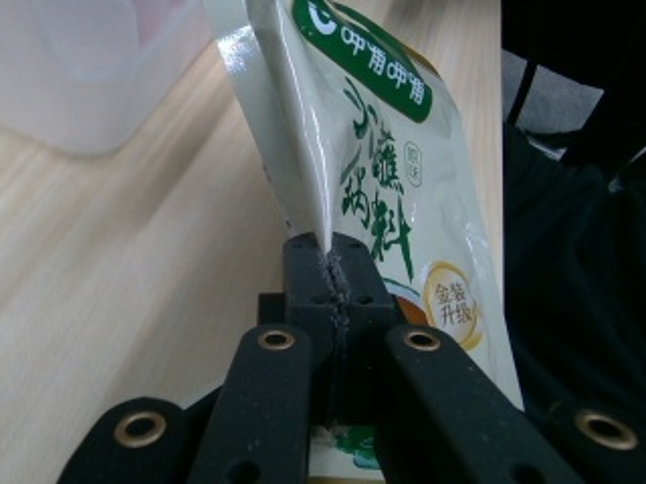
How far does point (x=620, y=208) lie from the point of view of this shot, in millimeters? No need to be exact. 361 millimeters
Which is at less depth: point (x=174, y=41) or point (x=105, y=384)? Point (x=105, y=384)
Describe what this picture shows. A black robotic gripper pinches a pale packet with green Chinese lettering over a light wood-grain table, with part of a translucent plastic container at the upper left.
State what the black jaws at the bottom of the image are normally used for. Gripping and holding objects
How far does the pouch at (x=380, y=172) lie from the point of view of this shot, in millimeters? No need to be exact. 140 millimeters
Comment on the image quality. The image is slightly soft and grainy, but the large lettering is still readable.
